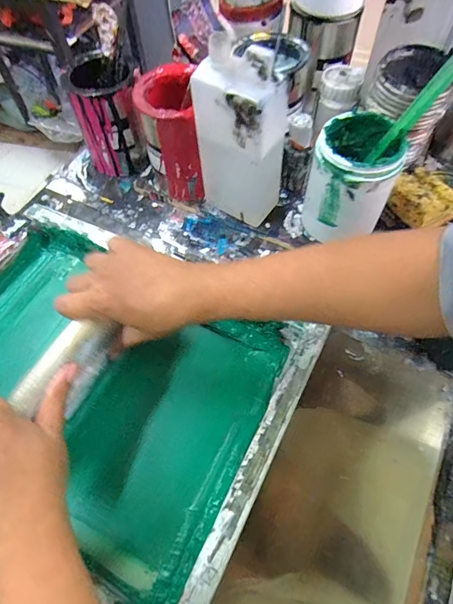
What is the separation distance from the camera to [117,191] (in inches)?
24.16

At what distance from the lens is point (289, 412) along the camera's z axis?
39.4cm

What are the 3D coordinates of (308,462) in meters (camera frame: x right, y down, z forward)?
(0.148, 0.289, 0.678)

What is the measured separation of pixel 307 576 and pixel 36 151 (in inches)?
87.28

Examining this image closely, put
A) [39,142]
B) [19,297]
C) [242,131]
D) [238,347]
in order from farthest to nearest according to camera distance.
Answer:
1. [39,142]
2. [19,297]
3. [238,347]
4. [242,131]

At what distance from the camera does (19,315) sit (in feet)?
1.683

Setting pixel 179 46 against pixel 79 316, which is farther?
pixel 179 46

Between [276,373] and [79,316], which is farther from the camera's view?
[276,373]

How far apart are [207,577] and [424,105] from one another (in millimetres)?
490

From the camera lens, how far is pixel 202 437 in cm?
41.7

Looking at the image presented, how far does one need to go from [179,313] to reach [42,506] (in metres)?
0.183

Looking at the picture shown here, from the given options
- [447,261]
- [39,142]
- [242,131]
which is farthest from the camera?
[39,142]

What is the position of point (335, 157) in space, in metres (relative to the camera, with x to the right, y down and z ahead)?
(0.119, -0.158, 0.413)

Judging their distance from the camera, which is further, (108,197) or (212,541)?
(108,197)

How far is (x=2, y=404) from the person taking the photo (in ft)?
1.014

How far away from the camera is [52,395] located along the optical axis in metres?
0.337

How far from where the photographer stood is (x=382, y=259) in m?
0.297

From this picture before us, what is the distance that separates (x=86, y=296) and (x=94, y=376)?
10.1 cm

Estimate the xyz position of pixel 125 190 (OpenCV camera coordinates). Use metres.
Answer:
(-0.165, -0.181, 0.613)

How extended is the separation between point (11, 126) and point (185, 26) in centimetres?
186.2

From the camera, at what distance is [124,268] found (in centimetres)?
35.5

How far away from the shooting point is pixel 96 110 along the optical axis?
52.9 centimetres

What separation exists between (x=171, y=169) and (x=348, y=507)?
2.007 feet
